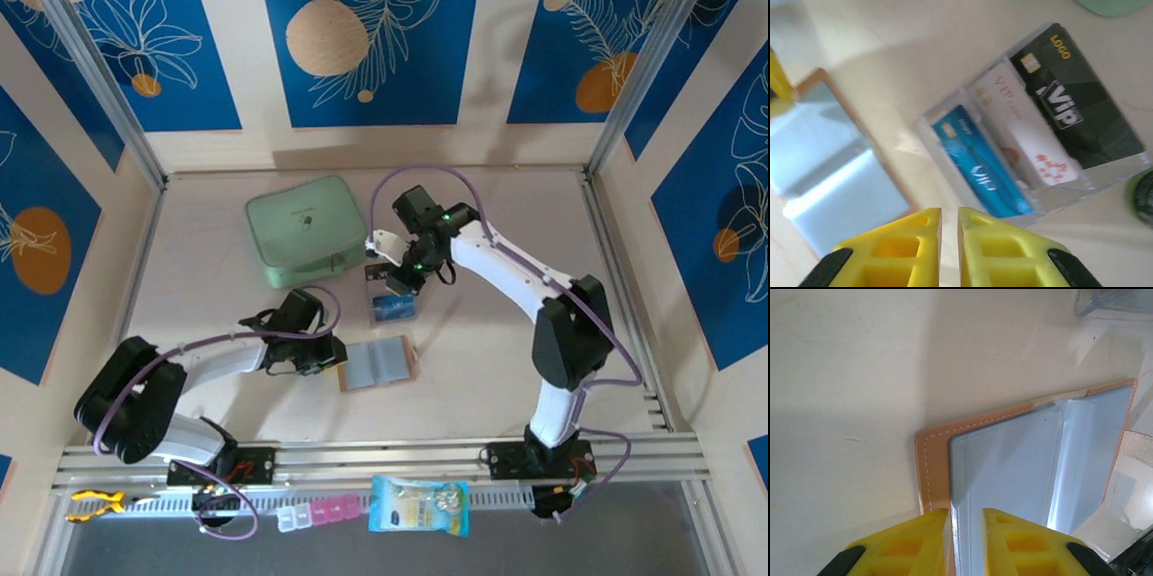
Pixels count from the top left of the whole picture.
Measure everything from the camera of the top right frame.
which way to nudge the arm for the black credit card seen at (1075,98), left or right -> Right.
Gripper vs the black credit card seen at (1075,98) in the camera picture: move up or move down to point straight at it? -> Up.
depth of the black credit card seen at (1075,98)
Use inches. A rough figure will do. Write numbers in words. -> Six inches.
